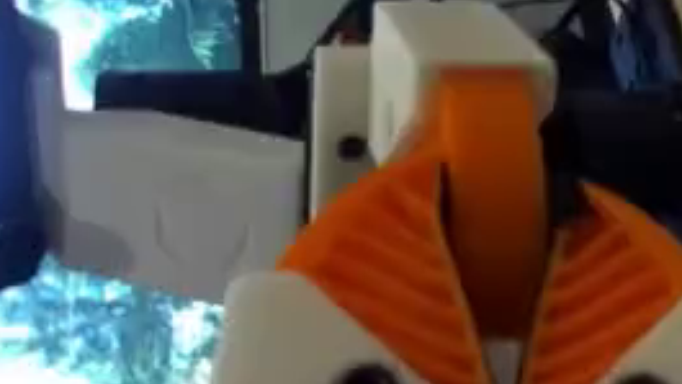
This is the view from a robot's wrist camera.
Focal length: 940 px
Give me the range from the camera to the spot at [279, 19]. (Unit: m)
roughly 3.064 m
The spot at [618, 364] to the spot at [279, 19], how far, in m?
roughly 2.984 m
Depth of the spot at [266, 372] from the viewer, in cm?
roughly 14.8 cm
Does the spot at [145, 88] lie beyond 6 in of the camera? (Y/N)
Y
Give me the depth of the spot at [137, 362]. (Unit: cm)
roughly 289.7 cm
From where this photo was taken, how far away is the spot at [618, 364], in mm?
roughly 147 mm
